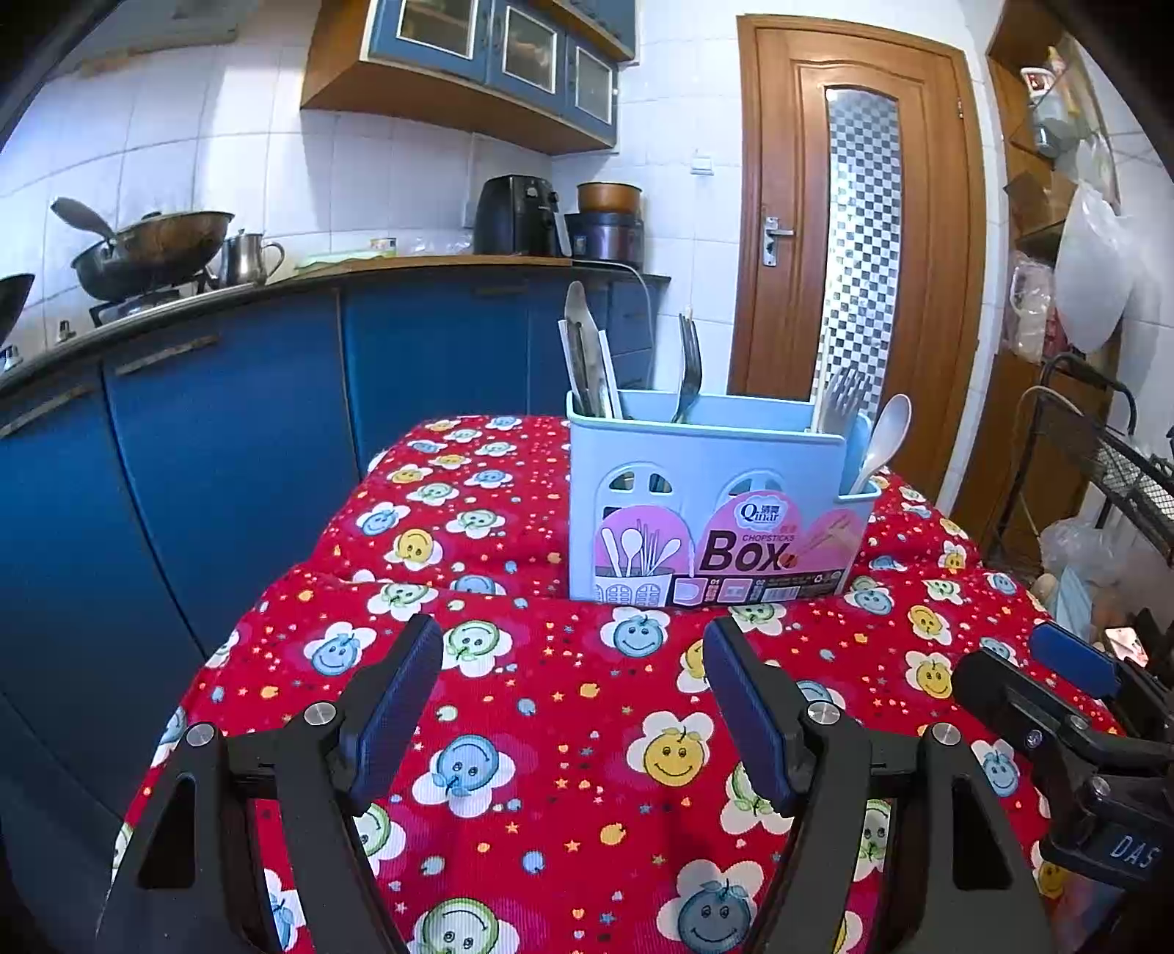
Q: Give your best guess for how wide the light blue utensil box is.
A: Edge to edge, the light blue utensil box spans 0.125 metres.
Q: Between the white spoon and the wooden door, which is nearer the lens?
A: Looking at the wooden door and the white spoon, what sits nearer the lens is the white spoon.
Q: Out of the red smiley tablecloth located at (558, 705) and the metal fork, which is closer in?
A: Of the red smiley tablecloth and the metal fork, the lower depth value goes to the red smiley tablecloth.
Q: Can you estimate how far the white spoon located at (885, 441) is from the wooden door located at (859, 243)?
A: The straight-line distance between the wooden door and the white spoon is 1.363 metres.
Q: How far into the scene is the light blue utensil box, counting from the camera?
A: The light blue utensil box sits 0.224 metres from the camera.
